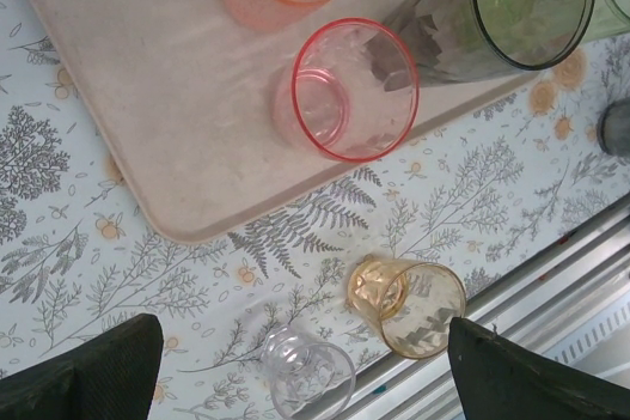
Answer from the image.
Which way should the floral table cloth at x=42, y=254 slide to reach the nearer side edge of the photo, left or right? Left.
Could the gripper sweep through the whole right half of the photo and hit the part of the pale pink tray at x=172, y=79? No.
